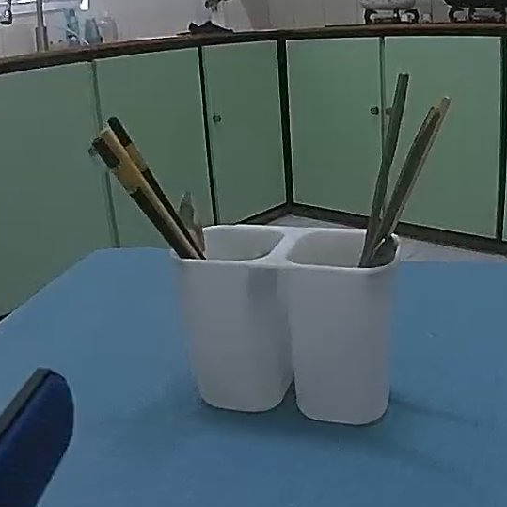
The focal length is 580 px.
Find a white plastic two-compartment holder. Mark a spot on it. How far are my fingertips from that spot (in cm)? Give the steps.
Where the fingertips would meet: pixel (316, 376), depth ≈ 12.9 cm
White plastic two-compartment holder: pixel (278, 307), depth ≈ 37.5 cm
Ahead = object depth − fingertip depth = 37.5 − 12.9 = 24.6 cm
Right of the fingertips ≈ -2.3 cm
Down from the fingertips ≈ 2.2 cm
Distance = √(ahead² + right² + down²) = √(24.6² + (-2.3)² + 2.2²) = 24.8 cm
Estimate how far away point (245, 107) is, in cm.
216.6
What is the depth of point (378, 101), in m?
2.060
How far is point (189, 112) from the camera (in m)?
1.949
